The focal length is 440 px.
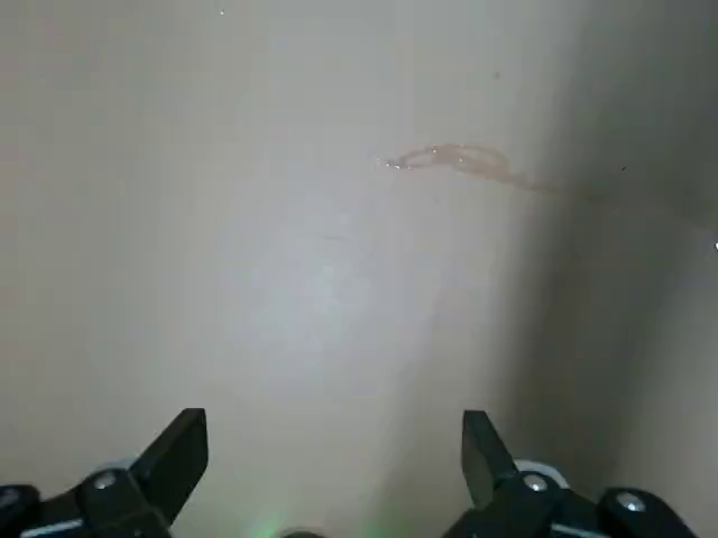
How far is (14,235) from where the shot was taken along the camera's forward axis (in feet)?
2.230

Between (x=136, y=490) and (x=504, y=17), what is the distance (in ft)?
1.933

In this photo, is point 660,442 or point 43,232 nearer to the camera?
point 660,442

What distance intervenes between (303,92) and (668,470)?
2.314ft

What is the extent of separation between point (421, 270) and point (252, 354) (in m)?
0.282

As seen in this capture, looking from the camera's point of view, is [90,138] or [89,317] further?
[89,317]

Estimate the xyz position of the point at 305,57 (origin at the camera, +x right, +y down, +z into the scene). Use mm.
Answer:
(-71, -280, 557)

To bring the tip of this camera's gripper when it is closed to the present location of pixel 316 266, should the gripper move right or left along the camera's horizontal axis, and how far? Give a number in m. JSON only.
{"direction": "left", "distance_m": 0.053}

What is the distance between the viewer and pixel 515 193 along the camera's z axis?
1.802 feet

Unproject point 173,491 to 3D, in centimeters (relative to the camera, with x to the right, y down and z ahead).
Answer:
(-5.2, 6.0, 12.0)

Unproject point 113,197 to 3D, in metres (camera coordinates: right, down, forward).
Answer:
(-0.366, -0.115, 0.639)

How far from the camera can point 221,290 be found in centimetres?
64.1

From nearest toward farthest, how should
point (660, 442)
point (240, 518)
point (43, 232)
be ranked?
point (660, 442) < point (43, 232) < point (240, 518)

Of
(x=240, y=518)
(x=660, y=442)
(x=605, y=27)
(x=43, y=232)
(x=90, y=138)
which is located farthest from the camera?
(x=240, y=518)

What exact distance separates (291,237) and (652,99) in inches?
18.71

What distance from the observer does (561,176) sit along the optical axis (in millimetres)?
537

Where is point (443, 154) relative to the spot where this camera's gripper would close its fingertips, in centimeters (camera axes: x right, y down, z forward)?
(11.4, -20.5, 39.8)

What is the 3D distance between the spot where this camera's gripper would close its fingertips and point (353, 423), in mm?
521

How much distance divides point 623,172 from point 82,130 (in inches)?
28.93

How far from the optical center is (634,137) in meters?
0.515

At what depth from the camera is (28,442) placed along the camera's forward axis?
75.9 centimetres

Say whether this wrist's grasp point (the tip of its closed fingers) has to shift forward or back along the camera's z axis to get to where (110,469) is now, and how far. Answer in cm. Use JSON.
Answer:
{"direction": "back", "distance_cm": 5.3}

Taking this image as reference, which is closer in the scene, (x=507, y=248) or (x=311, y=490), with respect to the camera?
(x=507, y=248)

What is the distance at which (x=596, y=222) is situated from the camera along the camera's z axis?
0.541m

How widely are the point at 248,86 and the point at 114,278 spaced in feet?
1.166

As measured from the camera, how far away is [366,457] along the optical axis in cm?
65.7

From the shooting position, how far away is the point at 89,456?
2.441 feet
